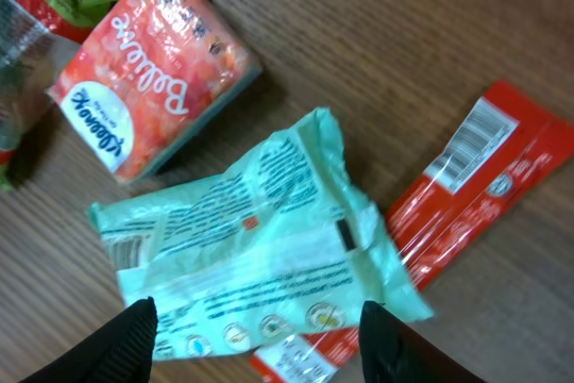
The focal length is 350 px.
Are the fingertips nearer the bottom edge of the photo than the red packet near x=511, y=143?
Yes.
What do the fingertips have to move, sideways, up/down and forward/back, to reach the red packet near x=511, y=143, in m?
Right 0.091m; up 0.036m; forward 0.047m.
